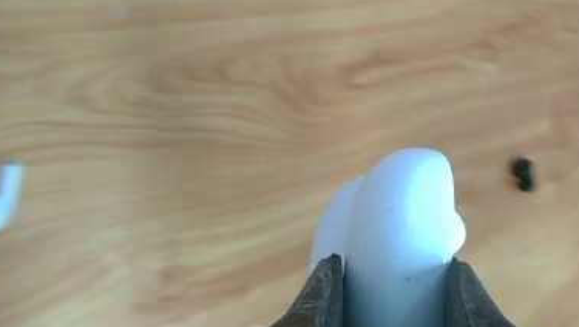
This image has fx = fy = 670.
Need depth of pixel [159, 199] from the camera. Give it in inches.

Roughly 13.5 inches.

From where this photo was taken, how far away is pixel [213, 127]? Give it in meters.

Roughly 0.360 meters.

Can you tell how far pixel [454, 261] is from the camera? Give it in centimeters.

Roughly 13.8 centimeters.

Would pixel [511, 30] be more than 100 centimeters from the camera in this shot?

No.

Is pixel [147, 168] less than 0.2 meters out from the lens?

No.

